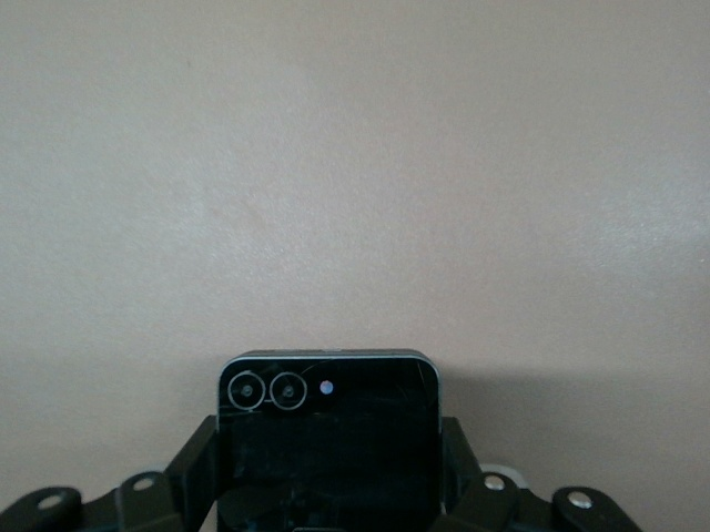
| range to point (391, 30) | 19 cm. |
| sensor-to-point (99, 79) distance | 19 cm. |
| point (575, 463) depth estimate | 17 cm. |
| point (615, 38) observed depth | 19 cm. |
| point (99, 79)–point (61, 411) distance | 14 cm. |
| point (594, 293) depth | 18 cm. |
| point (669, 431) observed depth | 17 cm. |
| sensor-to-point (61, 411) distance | 17 cm. |
